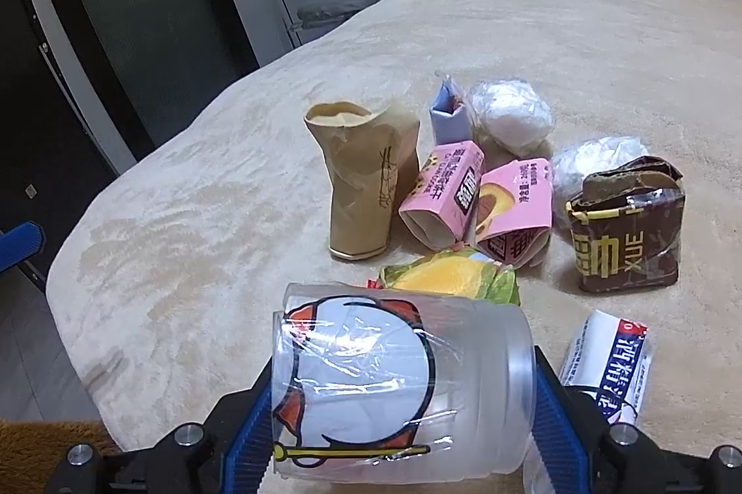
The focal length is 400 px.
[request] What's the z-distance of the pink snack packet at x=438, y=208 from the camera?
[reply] 19.7 cm
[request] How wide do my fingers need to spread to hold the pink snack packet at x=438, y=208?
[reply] 3.3 cm
